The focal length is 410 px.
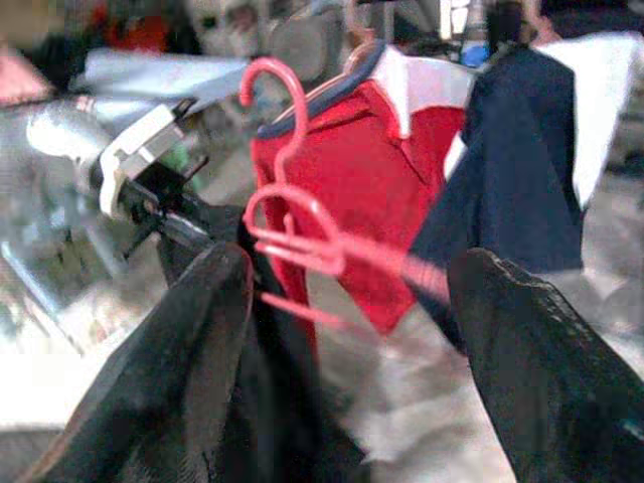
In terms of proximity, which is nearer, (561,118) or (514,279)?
(514,279)

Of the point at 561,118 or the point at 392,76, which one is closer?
the point at 561,118

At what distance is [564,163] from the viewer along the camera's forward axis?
457mm

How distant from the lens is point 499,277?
8.1 centimetres

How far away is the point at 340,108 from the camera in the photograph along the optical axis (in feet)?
1.85

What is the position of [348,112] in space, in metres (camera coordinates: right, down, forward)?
(0.038, -0.171, 0.568)

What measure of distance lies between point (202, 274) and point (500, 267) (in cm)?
6.1

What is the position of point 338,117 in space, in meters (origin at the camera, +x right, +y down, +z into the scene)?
(0.024, -0.163, 0.566)

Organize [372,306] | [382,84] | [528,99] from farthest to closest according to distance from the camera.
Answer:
[372,306] → [382,84] → [528,99]

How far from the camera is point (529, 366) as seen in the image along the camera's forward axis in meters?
0.07

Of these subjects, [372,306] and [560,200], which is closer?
[560,200]

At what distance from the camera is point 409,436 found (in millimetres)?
855

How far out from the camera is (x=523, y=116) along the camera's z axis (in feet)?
1.38

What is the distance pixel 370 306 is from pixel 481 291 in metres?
0.71

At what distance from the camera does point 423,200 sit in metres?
0.69

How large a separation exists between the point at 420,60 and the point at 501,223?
0.27 metres

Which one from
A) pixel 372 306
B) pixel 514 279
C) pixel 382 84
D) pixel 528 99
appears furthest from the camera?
pixel 372 306

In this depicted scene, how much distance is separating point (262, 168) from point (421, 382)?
66.0cm

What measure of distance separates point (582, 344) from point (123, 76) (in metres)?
1.04

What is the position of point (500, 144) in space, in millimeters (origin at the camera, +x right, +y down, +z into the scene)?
(193, -96, 435)

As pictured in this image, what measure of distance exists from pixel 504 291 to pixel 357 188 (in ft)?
1.84

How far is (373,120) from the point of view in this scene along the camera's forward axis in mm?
581

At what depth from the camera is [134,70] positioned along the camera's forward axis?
0.92m
